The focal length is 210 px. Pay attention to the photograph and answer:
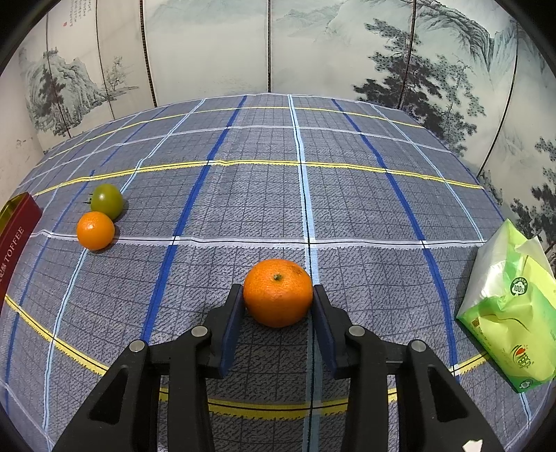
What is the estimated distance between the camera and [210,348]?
0.07m

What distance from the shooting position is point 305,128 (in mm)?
288

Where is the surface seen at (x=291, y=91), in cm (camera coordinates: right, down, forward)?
(5.8, -54.5, 66.9)

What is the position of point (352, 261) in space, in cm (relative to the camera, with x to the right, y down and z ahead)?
(5.4, 1.8, 14.4)

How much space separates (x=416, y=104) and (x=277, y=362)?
0.87m

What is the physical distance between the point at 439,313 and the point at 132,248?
0.24m

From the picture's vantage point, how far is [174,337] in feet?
0.35

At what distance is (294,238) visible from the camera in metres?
0.16

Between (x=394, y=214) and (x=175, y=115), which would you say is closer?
(x=394, y=214)

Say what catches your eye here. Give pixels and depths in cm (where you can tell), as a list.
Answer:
- painted folding screen (274, 45)
- green tissue pack (511, 313)
- orange (278, 292): 10.0 cm
- green tomato (107, 201): 15.0 cm

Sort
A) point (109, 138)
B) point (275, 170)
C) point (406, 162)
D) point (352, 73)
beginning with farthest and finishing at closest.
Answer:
point (352, 73), point (109, 138), point (406, 162), point (275, 170)

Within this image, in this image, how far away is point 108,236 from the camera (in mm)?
140

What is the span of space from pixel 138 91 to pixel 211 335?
3.586ft

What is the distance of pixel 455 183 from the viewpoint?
222 millimetres

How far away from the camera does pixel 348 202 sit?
183 millimetres

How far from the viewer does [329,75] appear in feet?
1.91

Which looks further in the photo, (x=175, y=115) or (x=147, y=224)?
(x=175, y=115)

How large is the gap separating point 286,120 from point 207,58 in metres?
0.60
